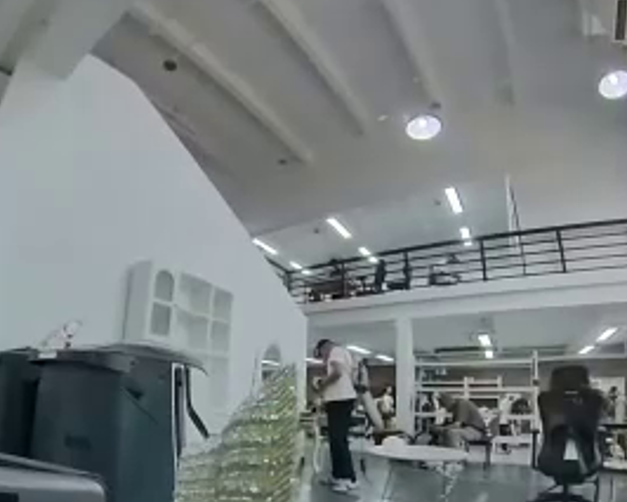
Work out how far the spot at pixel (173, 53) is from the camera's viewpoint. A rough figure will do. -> 5.1 metres
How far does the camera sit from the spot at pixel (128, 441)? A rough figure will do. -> 1.0 metres
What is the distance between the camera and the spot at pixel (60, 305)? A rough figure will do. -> 1.9 metres
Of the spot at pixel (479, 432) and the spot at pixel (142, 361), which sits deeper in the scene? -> The spot at pixel (479, 432)
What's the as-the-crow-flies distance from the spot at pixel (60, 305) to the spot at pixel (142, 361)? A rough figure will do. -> 1.3 metres
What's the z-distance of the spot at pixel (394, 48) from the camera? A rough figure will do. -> 5.6 metres
